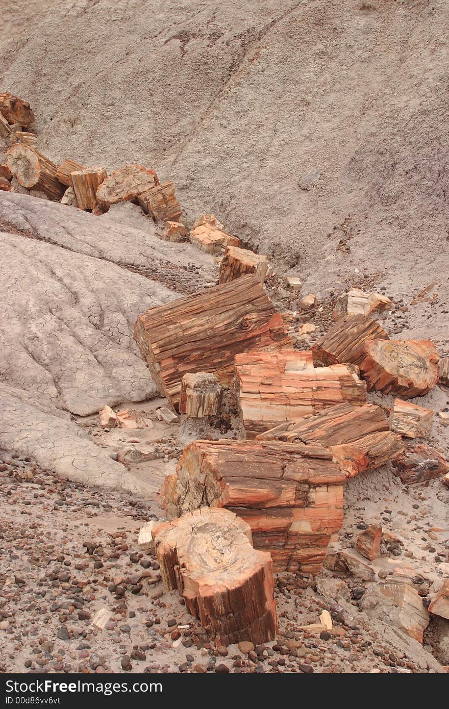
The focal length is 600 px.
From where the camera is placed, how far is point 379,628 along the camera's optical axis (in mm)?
3988

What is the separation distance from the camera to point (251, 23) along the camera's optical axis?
57.2ft

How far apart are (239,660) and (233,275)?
7.28 meters

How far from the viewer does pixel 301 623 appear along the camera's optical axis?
3887 mm

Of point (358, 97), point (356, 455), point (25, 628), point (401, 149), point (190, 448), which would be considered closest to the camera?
point (25, 628)

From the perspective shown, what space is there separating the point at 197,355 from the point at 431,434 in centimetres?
272

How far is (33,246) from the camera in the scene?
32.0ft

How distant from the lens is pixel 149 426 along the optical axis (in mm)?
7234

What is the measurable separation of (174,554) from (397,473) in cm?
293

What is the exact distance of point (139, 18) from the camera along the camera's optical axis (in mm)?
19484

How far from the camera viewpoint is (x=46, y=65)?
20.3 m

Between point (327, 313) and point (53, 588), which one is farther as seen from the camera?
point (327, 313)

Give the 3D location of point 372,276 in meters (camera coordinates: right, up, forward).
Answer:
(2.58, 1.36, 10.36)

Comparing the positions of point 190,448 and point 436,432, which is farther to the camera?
point 436,432

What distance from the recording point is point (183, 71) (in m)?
17.4

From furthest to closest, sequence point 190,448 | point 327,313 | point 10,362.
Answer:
point 327,313, point 10,362, point 190,448

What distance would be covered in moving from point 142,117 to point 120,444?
43.3ft

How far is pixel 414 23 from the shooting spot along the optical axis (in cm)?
1459

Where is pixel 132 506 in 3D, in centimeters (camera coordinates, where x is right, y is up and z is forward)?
(-80, -132, 520)

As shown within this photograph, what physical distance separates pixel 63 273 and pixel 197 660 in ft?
23.4

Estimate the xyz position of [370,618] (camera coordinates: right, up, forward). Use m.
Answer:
(1.00, -1.81, 4.10)

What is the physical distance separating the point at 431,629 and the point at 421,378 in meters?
3.10

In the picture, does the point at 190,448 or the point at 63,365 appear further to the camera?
the point at 63,365
